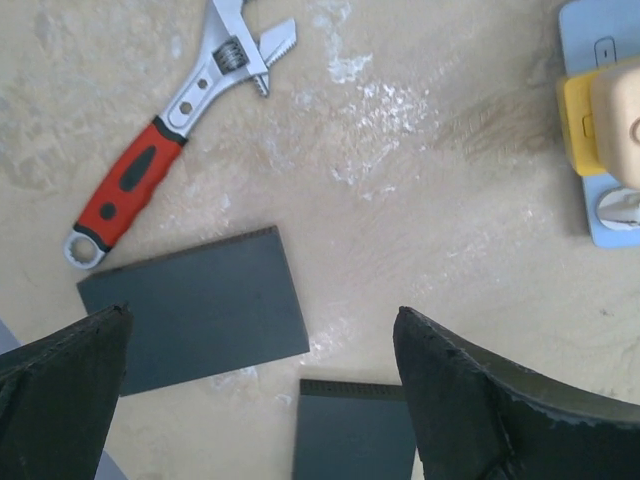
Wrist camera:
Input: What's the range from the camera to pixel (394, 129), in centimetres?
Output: Approx. 33 cm
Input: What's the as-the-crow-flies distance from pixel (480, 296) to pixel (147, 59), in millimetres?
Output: Approx. 317 mm
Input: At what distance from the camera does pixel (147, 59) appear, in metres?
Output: Approx. 0.30 m
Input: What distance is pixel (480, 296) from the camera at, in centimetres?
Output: Approx. 36 cm
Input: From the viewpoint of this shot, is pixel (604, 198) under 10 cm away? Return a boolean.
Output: False
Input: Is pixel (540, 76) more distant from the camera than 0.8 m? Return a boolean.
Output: False
